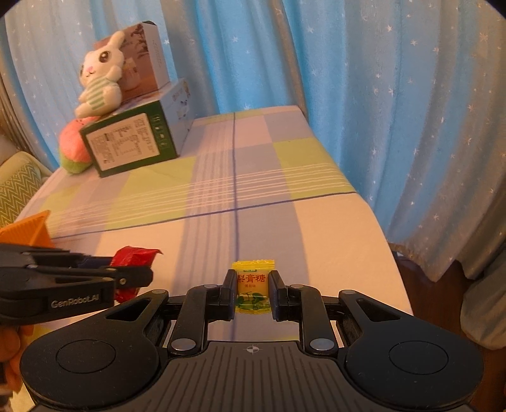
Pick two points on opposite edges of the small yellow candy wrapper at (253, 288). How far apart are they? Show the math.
Actual span ~ 3.2 cm
Endpoints: (253, 260), (253, 314)
Span in pixels = 314 - 260 = 54 px
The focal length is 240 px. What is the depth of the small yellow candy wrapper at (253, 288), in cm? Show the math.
Depth = focal length * actual span / span in pixels = 240 * 3.2 / 54 = 14.2 cm
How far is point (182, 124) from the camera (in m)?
0.491
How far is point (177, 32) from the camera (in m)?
0.462
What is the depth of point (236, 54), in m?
0.586
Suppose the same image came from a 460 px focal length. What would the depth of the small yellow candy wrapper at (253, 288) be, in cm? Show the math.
Depth = focal length * actual span / span in pixels = 460 * 3.2 / 54 = 27.3 cm
